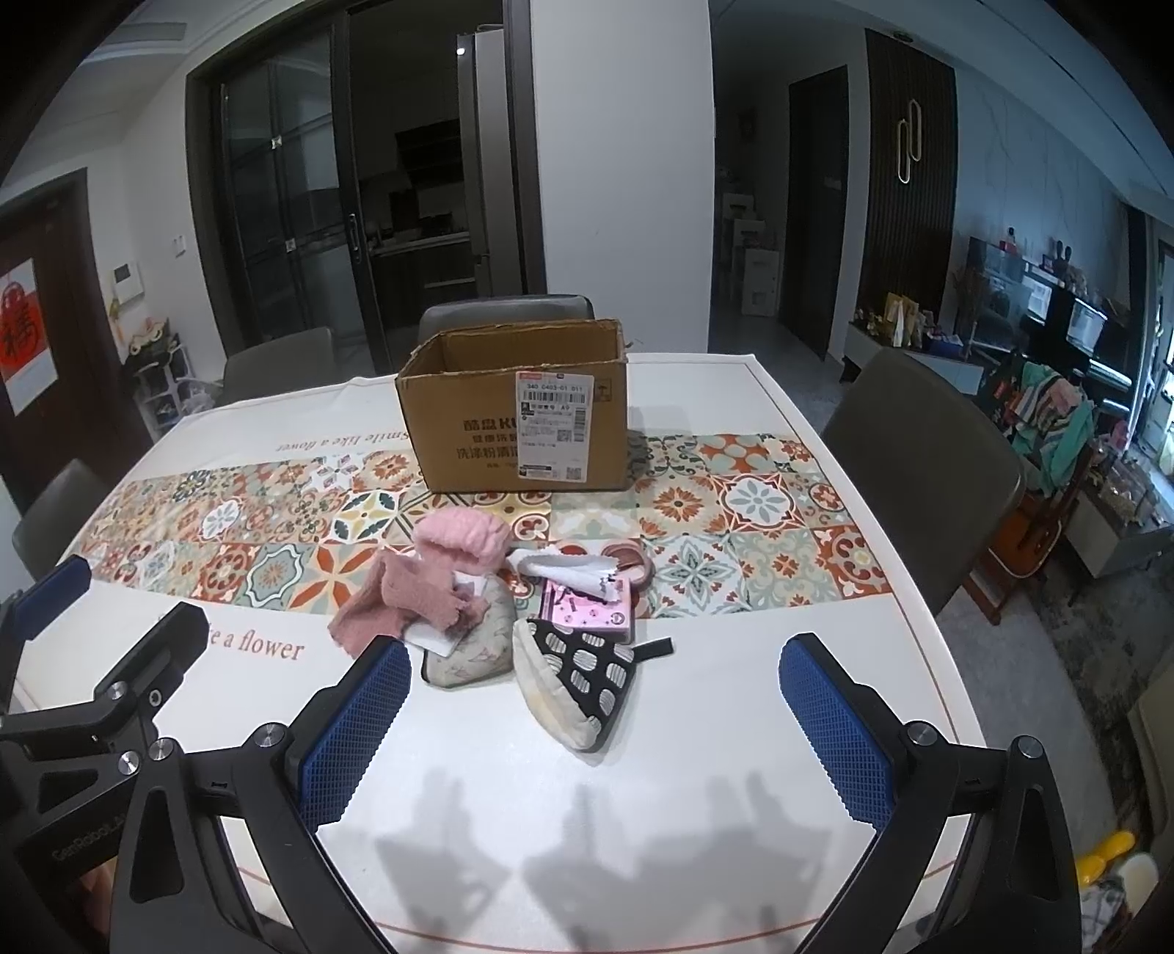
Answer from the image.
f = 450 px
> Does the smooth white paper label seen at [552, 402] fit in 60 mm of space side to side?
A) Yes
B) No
B)
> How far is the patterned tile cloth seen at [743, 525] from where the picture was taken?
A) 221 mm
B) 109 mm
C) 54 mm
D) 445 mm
D)
